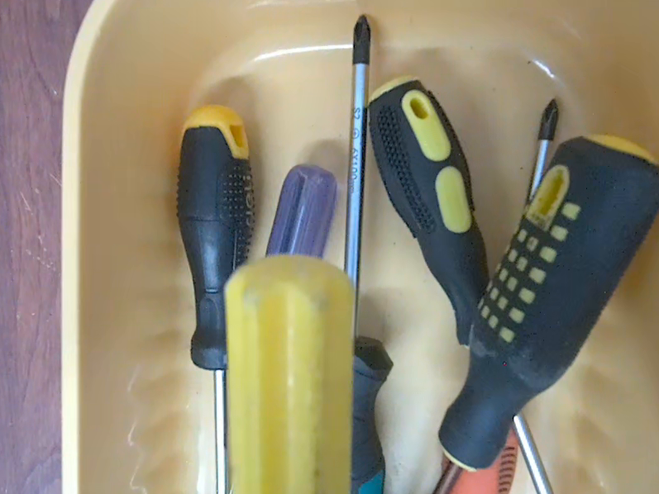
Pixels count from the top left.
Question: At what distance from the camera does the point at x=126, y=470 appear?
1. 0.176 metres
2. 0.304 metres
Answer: 1.

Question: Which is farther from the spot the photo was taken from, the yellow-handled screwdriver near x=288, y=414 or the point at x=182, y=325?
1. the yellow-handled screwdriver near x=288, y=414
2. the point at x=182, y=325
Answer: 2.

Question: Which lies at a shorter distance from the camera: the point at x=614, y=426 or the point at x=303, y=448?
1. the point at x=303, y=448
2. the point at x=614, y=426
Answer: 1.

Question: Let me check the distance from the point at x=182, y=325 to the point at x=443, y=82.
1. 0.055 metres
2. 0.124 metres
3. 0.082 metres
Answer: 2.

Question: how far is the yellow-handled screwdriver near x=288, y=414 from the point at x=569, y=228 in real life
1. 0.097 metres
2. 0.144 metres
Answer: 1.

